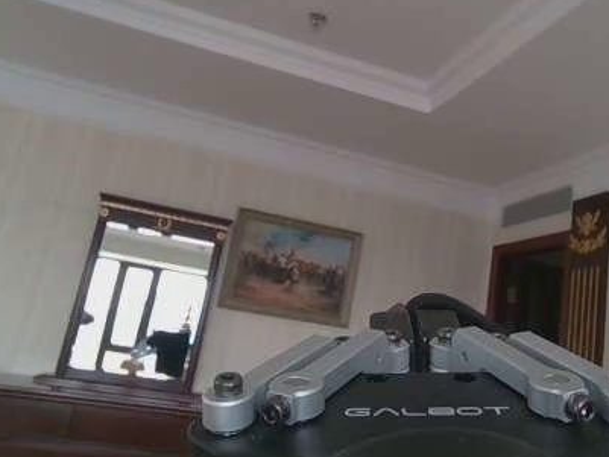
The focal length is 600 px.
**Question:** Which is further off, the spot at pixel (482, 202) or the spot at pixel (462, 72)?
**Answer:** the spot at pixel (482, 202)

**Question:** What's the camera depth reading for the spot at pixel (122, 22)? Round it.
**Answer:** 9 ft

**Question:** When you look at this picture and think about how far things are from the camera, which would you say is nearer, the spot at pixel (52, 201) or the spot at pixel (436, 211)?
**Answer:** the spot at pixel (52, 201)

